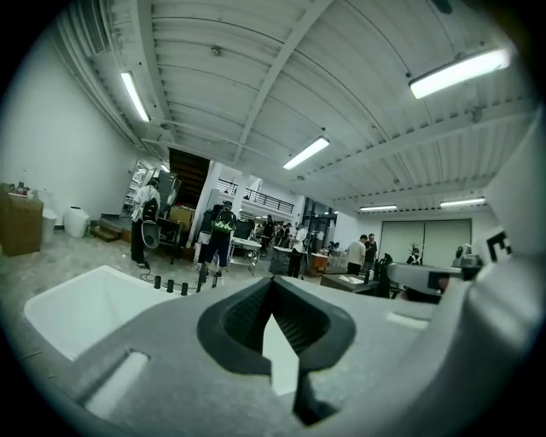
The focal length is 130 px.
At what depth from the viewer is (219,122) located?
208.0 cm

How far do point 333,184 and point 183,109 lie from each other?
4.011 m

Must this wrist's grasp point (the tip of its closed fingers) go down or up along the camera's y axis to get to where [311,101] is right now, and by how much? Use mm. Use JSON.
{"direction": "up", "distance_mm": 1556}

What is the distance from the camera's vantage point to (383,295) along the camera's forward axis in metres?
1.144

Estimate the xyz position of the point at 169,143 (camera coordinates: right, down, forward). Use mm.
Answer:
(-2708, -1842, 2595)

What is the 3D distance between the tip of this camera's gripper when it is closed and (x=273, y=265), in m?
3.765

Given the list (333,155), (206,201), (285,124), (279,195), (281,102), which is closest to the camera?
(281,102)

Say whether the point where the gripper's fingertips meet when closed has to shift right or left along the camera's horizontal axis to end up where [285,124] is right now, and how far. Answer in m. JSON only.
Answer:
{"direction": "right", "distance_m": 0.198}

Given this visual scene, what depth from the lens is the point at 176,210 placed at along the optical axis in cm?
263.7

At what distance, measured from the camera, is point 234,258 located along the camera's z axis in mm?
3251

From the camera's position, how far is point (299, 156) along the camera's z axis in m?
2.167

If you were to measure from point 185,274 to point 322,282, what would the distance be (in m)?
2.314

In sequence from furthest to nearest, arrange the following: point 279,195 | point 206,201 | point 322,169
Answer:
point 279,195
point 206,201
point 322,169

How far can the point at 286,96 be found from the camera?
1372 mm

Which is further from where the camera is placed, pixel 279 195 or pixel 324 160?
pixel 279 195

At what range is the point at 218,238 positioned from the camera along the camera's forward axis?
235.5 cm

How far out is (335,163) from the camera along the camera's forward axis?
2503mm

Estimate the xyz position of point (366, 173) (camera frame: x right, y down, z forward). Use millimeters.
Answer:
(2136, -926, 2514)

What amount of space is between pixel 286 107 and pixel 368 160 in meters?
1.594

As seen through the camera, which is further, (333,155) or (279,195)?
(279,195)

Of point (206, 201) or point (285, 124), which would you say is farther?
point (206, 201)

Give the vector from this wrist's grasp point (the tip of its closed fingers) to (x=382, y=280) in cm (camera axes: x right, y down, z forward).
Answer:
(138.8, 79.2, 113.7)

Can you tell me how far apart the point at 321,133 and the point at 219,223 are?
7.823ft

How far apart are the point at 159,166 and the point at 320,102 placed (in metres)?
5.418

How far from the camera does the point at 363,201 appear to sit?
3.649 meters

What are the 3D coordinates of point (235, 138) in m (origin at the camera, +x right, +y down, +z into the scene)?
(-0.826, -1.647, 2.531)

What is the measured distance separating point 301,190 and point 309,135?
85.68 inches
